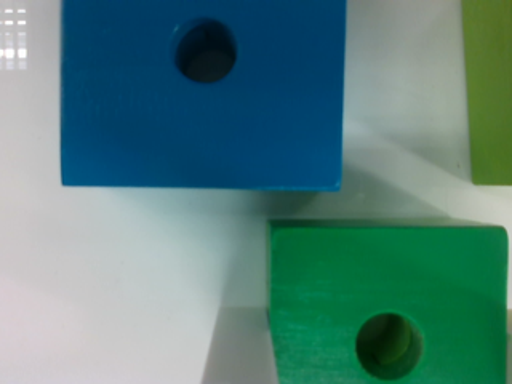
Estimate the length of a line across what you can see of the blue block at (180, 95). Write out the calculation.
Real span ≈ 6.8 cm
Endpoints: (63, 95), (341, 95)
Apparent span = 341 - 63 = 278 px
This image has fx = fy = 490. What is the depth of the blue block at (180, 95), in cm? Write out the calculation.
Depth = focal length * real span / apparent span = 490 * 6.8 / 278 = 12.0 cm
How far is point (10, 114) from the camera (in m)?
0.148
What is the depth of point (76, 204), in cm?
14.9
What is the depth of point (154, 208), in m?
0.150
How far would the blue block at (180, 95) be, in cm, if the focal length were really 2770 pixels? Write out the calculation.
Depth = focal length * real span / apparent span = 2770 * 6.8 / 278 = 67.8 cm
